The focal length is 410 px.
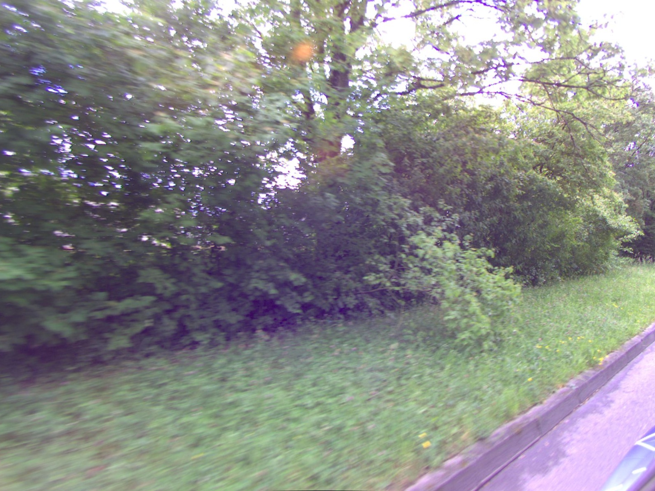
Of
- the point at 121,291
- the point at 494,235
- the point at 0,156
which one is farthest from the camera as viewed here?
the point at 494,235

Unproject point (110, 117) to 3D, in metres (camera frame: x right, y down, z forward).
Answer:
(-1.94, -1.10, 3.61)

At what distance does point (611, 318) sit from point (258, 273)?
214 inches

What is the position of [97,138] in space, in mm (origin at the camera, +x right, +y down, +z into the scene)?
(-2384, -1067, 4166)

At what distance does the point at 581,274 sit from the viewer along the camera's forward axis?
13.5 metres

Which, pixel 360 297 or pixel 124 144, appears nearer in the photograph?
pixel 124 144

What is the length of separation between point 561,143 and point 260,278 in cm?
1039

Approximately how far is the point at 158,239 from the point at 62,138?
1331mm

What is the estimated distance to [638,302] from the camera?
8179mm

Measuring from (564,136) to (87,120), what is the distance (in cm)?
1073

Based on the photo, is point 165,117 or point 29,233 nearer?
point 165,117

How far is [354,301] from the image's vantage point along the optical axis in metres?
6.72

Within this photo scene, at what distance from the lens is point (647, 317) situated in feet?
23.2

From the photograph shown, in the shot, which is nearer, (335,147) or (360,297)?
(335,147)

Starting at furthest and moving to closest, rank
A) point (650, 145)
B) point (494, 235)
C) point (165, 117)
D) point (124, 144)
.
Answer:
1. point (650, 145)
2. point (494, 235)
3. point (124, 144)
4. point (165, 117)

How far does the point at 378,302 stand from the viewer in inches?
272

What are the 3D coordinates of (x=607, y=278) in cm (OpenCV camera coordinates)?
(804, 92, 1180)

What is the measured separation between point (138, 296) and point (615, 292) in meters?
9.61

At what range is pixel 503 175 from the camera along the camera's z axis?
8.60 meters

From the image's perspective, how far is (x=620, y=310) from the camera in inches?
278

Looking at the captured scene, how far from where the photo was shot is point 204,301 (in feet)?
16.9

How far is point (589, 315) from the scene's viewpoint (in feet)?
20.9

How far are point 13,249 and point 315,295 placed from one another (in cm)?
361
